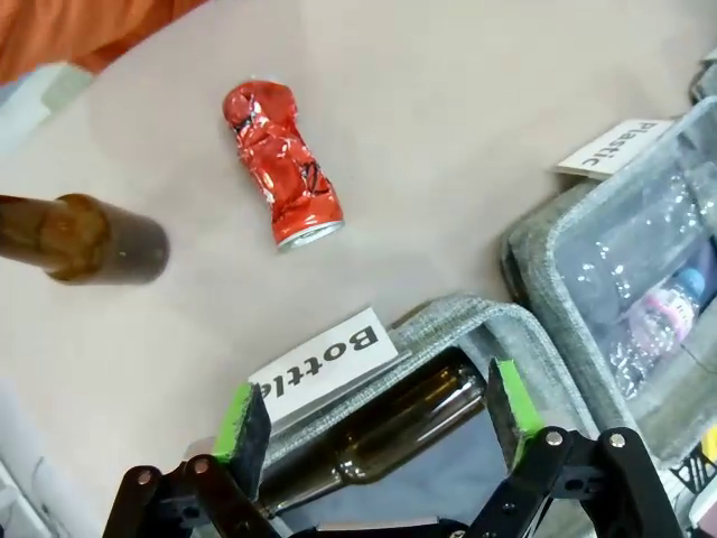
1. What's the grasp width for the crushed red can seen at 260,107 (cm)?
Around 4.4 centimeters
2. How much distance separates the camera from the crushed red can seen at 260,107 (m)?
Around 0.263 meters
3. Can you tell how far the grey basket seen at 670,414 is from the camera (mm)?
Around 271 millimeters
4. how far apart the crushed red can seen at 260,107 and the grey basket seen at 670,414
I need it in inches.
Around 16.6 inches
